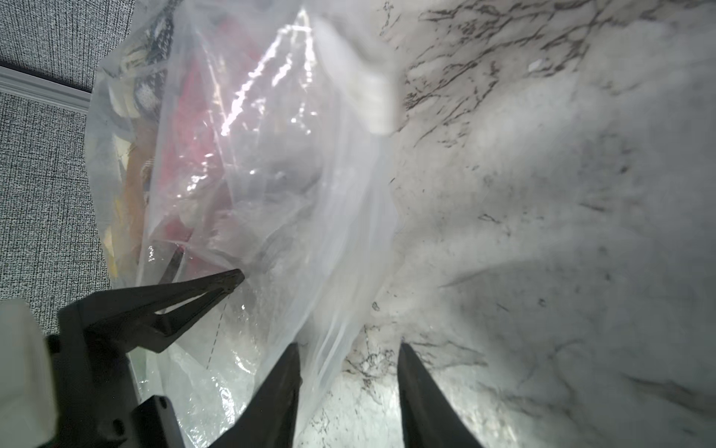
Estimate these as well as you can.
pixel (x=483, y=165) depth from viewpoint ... 0.11 meters
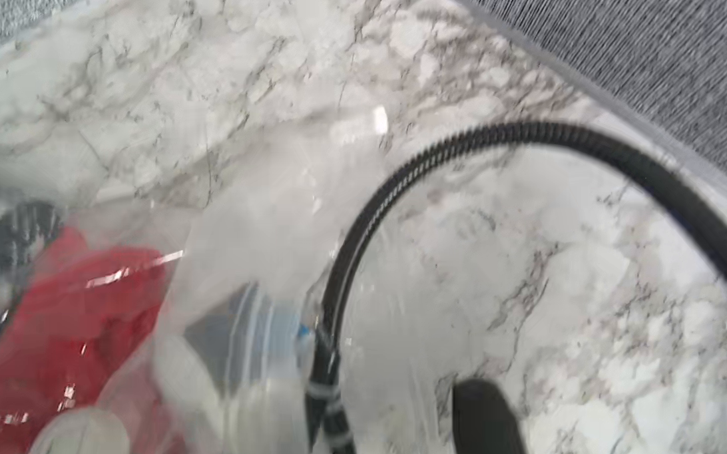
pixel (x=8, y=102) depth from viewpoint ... 0.35 meters
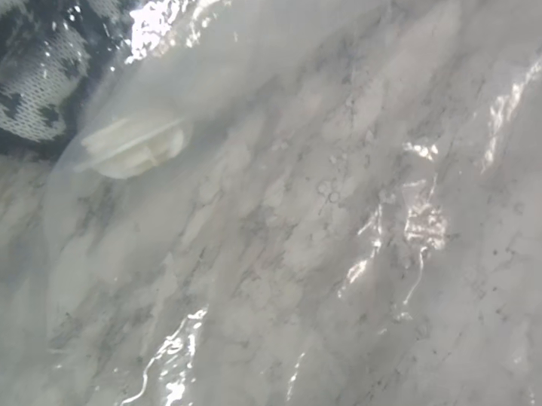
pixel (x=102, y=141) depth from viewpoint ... 0.30 meters
